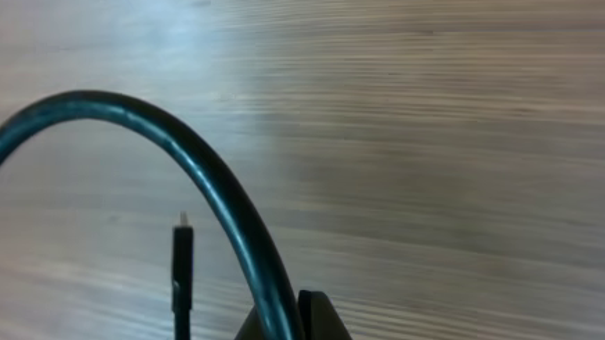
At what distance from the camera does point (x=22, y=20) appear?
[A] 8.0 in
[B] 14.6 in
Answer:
[B] 14.6 in
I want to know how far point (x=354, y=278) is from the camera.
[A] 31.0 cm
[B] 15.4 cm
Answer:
[A] 31.0 cm
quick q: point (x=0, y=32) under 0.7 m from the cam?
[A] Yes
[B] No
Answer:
[A] Yes
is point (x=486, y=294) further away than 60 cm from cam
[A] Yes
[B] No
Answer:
[B] No
